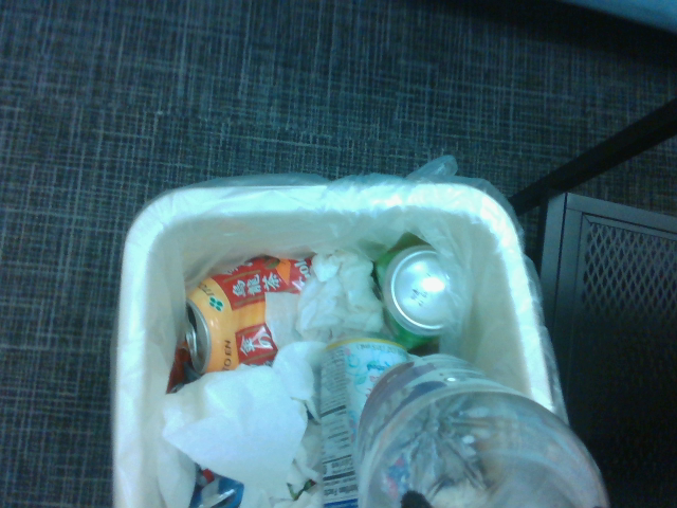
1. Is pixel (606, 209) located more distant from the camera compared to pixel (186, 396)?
yes
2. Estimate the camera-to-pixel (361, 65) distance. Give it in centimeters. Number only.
59.7
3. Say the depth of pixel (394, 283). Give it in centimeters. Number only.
44.1
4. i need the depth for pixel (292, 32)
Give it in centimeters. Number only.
59.1
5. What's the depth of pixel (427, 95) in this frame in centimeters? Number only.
60.6
